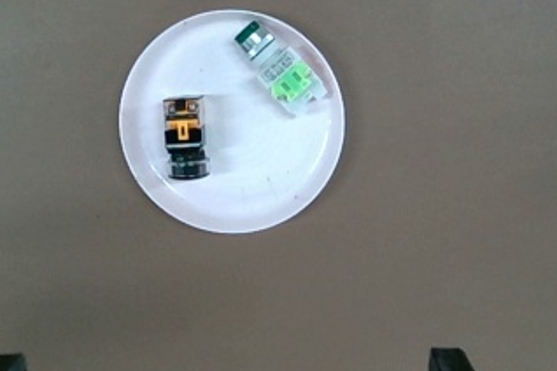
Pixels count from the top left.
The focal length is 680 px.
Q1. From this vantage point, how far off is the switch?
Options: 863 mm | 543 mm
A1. 543 mm

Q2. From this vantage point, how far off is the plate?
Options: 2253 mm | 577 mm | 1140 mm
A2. 577 mm

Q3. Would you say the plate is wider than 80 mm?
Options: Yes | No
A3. Yes

